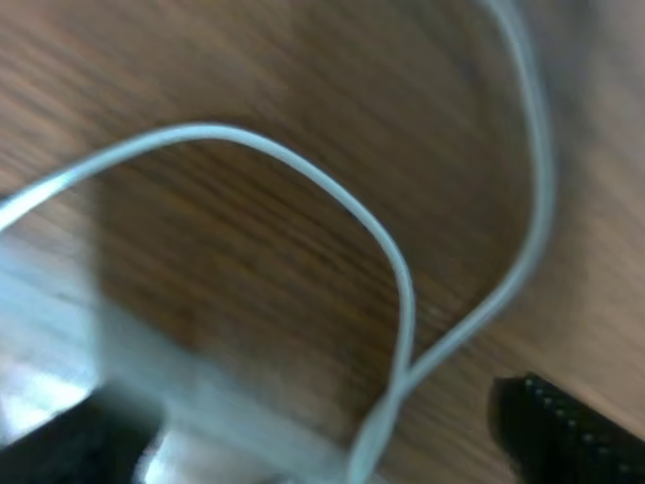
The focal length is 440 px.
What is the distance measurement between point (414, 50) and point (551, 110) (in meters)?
0.043

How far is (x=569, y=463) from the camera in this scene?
75mm

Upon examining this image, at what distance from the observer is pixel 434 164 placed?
4.43 inches

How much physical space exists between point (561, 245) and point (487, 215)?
2.6 centimetres

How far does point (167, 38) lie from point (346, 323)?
7.9 centimetres

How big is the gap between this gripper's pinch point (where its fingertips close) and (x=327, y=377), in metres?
0.020

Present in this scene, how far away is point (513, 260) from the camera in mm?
121

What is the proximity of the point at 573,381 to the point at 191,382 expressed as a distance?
0.112 meters

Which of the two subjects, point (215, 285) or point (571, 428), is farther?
point (215, 285)

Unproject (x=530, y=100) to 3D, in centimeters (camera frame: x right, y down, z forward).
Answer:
(5.6, -3.8, 11.5)

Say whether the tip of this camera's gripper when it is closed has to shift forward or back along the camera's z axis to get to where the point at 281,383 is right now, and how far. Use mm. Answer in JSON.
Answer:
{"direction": "forward", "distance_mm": 18}

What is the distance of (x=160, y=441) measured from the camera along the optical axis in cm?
10.8

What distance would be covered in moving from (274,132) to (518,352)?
3.65 inches

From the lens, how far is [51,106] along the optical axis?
0.308 ft

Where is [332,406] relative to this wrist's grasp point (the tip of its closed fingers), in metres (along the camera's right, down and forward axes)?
(0.001, 0.010, 0.021)

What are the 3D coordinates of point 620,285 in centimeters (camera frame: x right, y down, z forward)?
(9.1, 1.3, 13.0)

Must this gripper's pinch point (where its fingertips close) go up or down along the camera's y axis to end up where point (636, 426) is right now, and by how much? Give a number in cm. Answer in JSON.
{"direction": "down", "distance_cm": 2.7}

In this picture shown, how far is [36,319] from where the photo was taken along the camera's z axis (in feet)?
0.325

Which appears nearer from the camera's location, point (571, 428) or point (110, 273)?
point (571, 428)

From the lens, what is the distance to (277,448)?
11.5 cm

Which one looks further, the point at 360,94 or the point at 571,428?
the point at 360,94

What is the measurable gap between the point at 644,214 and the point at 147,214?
0.140m

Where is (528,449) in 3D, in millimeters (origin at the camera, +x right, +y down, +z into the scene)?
(42, 43, 88)

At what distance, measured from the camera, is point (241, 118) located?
102 millimetres

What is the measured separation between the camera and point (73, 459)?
69 millimetres
